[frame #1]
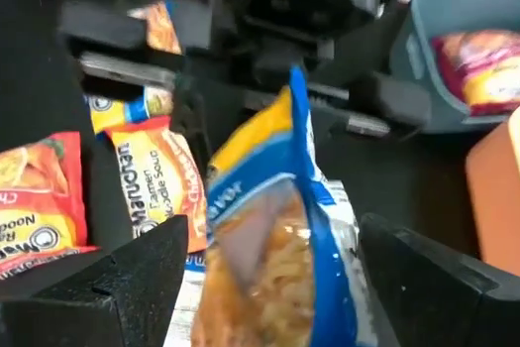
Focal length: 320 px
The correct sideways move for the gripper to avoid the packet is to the right.
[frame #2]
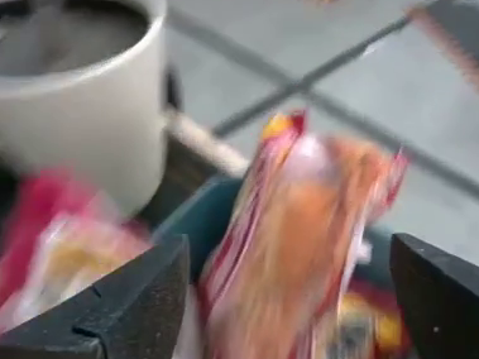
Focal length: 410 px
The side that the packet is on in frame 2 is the right.
